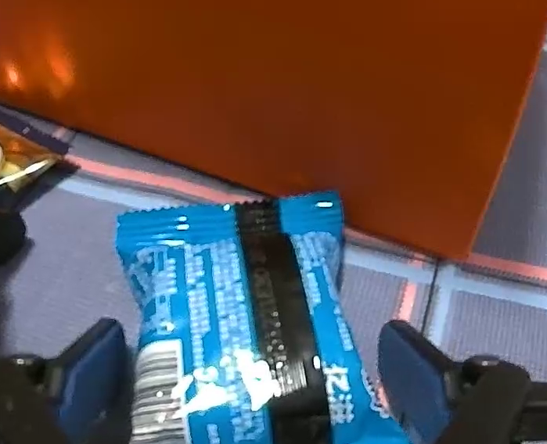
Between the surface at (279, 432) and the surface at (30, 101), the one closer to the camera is the surface at (279, 432).
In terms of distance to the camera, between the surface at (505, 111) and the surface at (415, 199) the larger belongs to the surface at (415, 199).
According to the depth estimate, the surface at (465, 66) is 13.6 centimetres from the camera.
